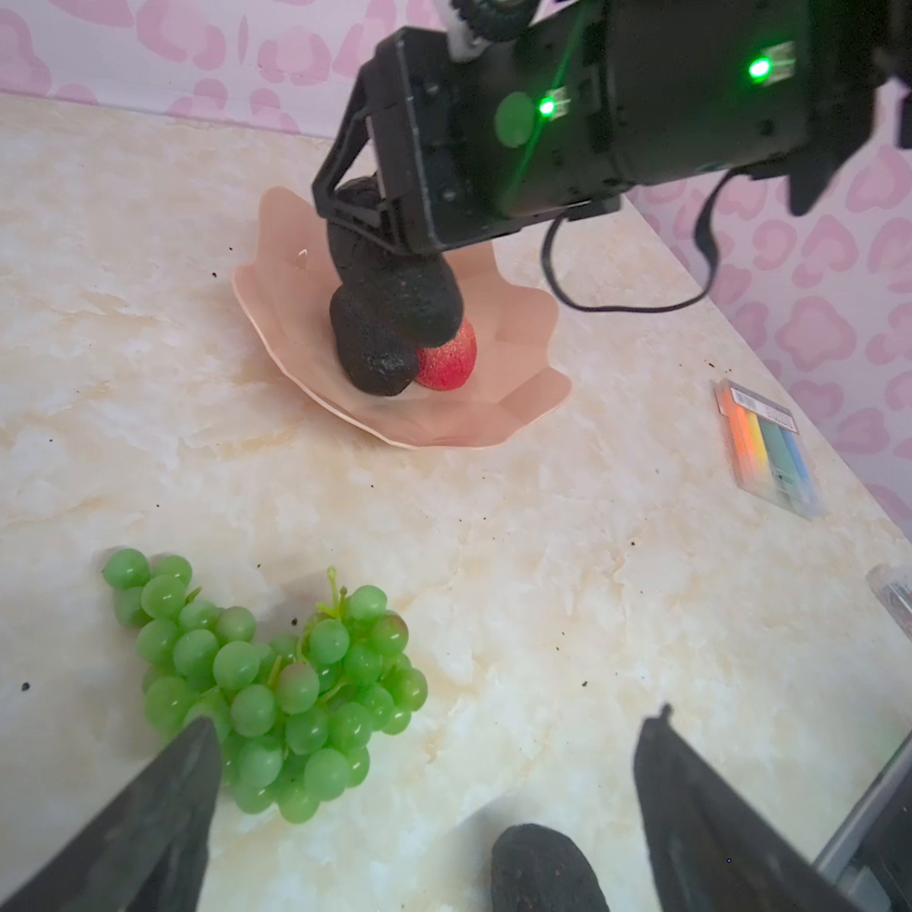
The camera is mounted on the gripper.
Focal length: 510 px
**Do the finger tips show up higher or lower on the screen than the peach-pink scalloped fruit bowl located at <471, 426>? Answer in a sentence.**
In the frame, the finger tips appear lower than the peach-pink scalloped fruit bowl located at <471, 426>.

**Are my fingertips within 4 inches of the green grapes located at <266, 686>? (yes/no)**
no

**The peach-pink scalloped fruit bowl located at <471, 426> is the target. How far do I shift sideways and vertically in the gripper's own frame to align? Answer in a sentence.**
Go 1.4 inches to the right and 2.4 inches down.

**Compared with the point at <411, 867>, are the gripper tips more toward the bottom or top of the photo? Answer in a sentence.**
The gripper tips are nearer the top of the photo than the point at <411, 867>.

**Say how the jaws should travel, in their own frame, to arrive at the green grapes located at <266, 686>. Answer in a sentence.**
The fingertips will meet the green grapes located at <266, 686> after a gripper-frame move of 2.6 inches to the left, 3.5 inches down and 3.5 inches forward.

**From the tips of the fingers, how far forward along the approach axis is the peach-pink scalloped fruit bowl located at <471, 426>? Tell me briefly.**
10.8 inches along the approach axis.

